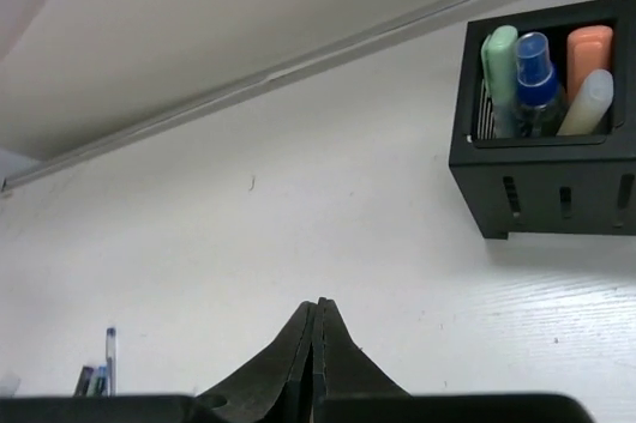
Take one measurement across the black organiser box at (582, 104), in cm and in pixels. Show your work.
Real span ≈ 14.6 cm
Opposite edges: (582, 3), (584, 232)
Span in pixels = sqrt((584 - 582)^2 + (232 - 3)^2) = 229 px
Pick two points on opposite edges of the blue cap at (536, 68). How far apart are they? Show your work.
Real span ≈ 2.0 cm
Opposite edges: (517, 70), (553, 68)
Span in pixels = sqrt((553 - 517)^2 + (70 - 68)^2) = 36 px
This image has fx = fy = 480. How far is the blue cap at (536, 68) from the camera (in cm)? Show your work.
Distance = focal length * real span / span in pixels = 480 * 2.0 / 36 = 26.7 cm
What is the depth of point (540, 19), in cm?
28.4
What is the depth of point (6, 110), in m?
0.674
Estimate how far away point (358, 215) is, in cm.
45.0
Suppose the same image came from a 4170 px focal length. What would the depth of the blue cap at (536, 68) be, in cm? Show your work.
Distance = focal length * real span / span in pixels = 4170 * 2.0 / 36 = 231.7 cm
